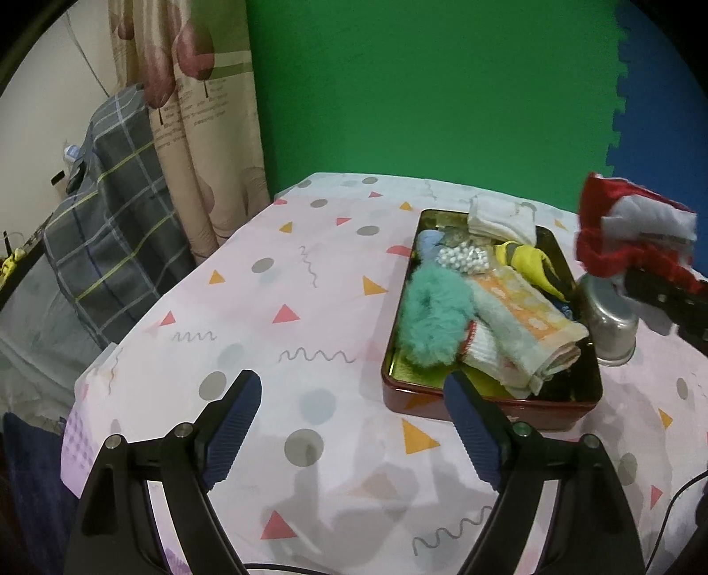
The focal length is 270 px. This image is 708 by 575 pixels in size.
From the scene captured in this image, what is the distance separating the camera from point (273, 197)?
27.43 inches

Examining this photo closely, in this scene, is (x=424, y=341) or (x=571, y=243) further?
(x=571, y=243)

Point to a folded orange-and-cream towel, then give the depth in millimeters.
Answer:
(527,327), 161 millimeters

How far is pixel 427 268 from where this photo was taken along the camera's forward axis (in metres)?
0.23

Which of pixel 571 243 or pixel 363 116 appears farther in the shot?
pixel 363 116

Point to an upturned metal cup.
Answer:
[611, 319]

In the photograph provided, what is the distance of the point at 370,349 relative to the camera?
24.6 cm

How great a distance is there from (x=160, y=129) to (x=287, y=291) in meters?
0.40

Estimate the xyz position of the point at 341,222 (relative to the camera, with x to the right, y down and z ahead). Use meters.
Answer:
(-0.016, -0.119, 0.404)

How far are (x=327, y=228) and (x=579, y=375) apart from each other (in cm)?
36.7

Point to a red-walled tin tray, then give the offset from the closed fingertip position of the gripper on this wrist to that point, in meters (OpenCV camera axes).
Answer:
(553, 416), offset (0.146, 0.049, 0.015)

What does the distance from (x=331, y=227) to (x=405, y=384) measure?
288 millimetres

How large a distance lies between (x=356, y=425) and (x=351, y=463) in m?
0.03

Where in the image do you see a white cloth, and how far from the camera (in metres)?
(500, 221), 0.255 metres

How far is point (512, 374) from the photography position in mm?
172

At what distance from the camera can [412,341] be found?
209 millimetres

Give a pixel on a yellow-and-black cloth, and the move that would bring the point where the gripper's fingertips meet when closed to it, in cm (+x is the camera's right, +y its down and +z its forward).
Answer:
[527, 261], offset (16.4, -7.2, 8.7)

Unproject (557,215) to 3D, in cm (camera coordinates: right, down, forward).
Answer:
(36.7, -15.3, 37.2)

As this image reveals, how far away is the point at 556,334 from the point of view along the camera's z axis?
0.15 m

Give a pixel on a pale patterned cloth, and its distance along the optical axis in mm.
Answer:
(288, 288), 313 mm

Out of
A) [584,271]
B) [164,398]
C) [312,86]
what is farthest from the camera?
[312,86]

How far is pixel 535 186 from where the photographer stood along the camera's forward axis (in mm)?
400

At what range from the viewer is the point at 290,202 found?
0.48 meters
